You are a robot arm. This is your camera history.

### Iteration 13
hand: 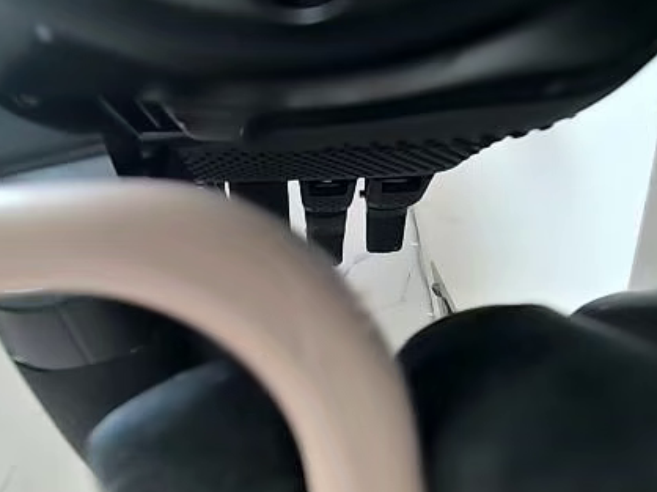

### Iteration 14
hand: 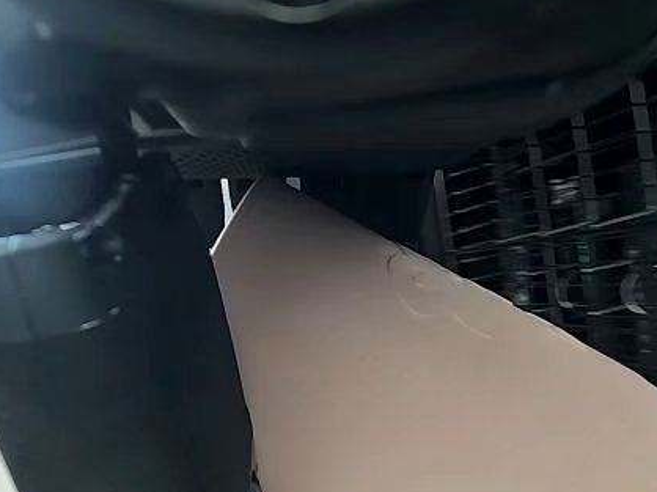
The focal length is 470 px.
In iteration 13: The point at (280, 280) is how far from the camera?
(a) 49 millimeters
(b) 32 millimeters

(a) 49 millimeters

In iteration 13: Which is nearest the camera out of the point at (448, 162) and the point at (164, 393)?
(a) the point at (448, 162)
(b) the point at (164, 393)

(b) the point at (164, 393)

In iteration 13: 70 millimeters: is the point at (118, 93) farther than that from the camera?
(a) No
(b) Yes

(a) No

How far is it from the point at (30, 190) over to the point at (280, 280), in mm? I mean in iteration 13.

27 millimeters

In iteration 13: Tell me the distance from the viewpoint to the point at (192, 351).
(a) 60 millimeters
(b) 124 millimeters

(a) 60 millimeters

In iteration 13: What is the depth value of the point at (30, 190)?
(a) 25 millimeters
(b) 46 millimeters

(b) 46 millimeters

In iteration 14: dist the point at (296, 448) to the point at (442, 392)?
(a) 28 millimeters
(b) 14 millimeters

(a) 28 millimeters

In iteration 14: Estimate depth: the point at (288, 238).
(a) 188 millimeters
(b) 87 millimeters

(b) 87 millimeters

